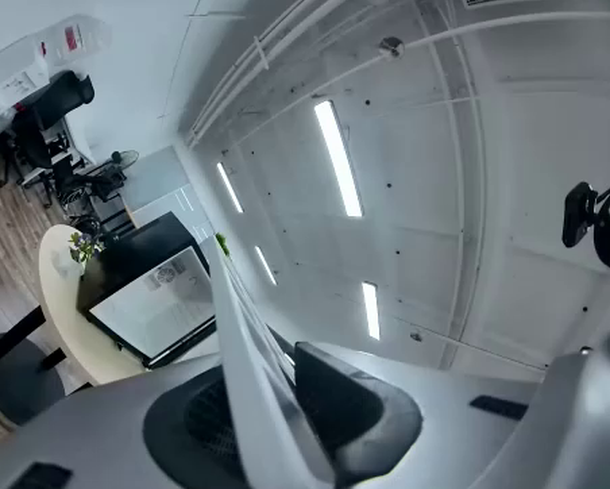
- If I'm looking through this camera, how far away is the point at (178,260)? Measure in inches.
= 32.1
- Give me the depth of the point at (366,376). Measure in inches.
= 2.7
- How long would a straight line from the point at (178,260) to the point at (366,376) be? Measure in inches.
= 37.6
